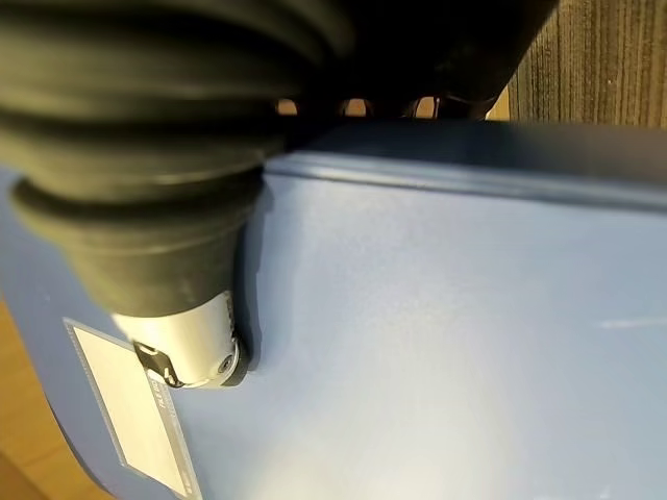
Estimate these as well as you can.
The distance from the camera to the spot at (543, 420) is 72 millimeters.
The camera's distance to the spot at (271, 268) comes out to 80 millimeters.
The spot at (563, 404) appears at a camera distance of 69 millimeters.
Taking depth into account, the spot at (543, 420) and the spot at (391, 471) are 48 millimeters apart.
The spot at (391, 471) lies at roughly 99 millimeters from the camera.
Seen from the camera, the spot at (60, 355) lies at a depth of 154 millimeters.
